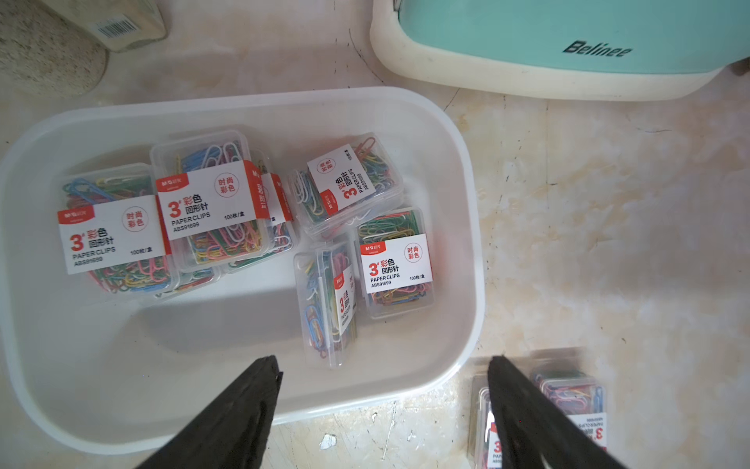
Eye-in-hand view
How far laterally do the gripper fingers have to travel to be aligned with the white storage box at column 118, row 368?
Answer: left 161 millimetres
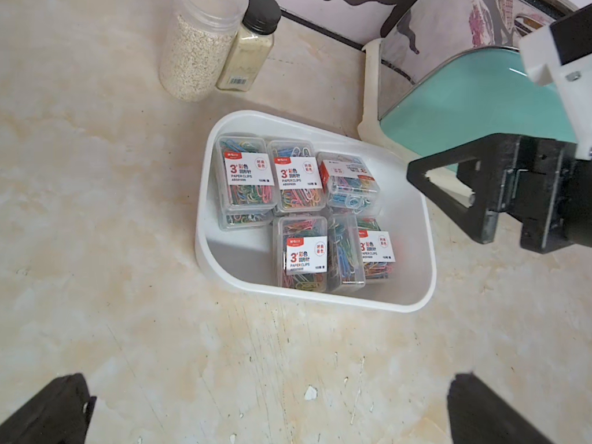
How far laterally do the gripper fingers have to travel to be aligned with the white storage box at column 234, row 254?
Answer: left 24 millimetres
